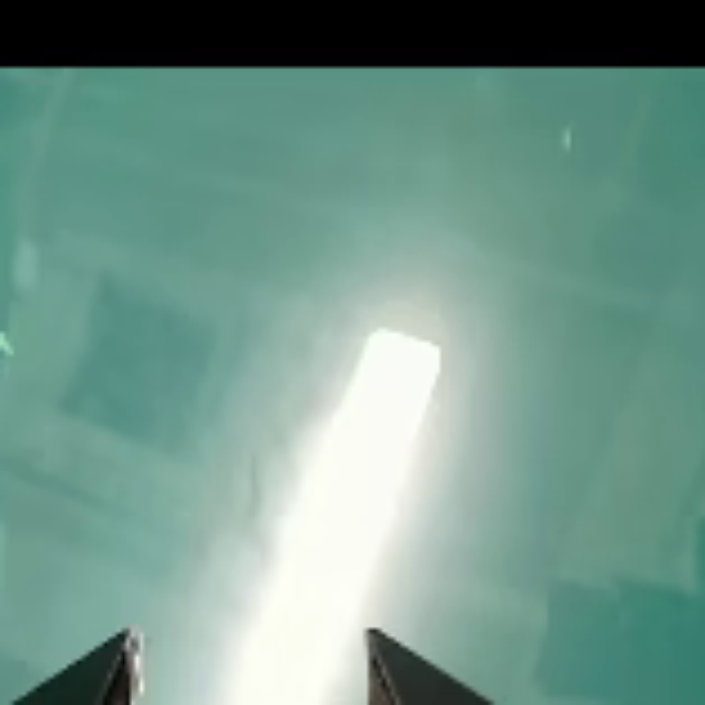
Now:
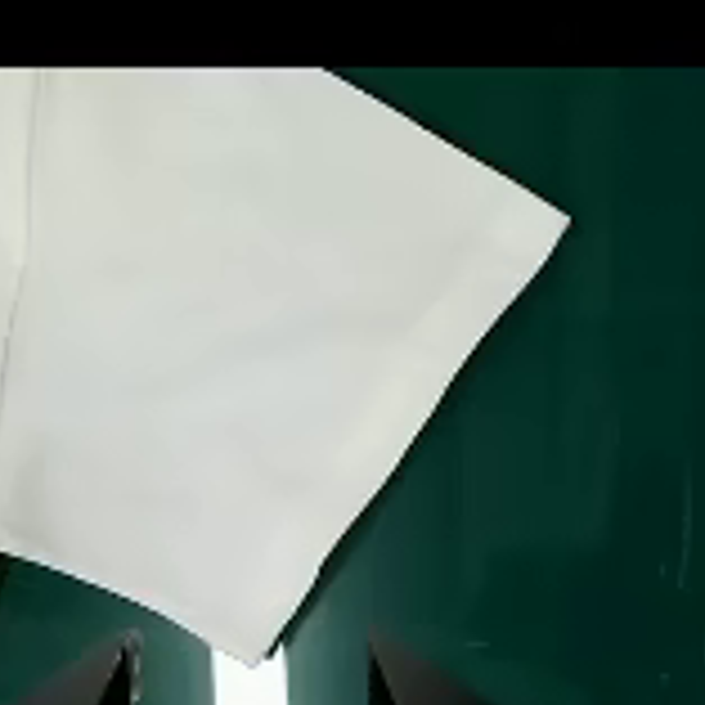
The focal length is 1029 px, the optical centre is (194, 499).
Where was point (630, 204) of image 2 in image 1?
out of view
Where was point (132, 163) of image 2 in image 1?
out of view
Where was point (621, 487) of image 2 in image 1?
out of view
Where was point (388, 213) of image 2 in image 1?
out of view
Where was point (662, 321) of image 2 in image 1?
out of view
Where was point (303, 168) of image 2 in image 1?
out of view
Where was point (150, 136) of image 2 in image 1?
out of view
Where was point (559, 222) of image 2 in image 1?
out of view
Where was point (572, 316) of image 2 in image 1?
out of view
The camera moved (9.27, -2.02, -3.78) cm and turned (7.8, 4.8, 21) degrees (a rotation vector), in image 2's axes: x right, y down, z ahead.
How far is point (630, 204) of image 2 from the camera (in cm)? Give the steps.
Match in image 1: out of view, so can't triangulate
Depth ≈ 32.9 cm
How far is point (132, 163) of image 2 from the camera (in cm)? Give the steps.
Match in image 1: out of view, so can't triangulate
Depth ≈ 38.8 cm
